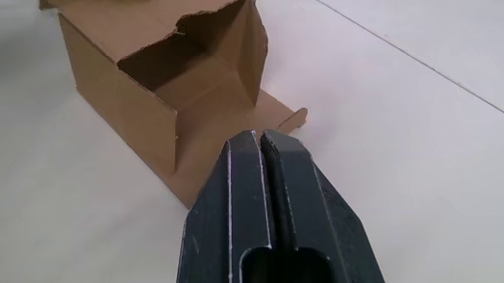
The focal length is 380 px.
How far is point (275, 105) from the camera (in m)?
0.274
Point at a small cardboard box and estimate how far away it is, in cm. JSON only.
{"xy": [154, 96], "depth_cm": 19.5}
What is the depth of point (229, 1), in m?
0.240
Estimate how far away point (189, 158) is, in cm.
24.2
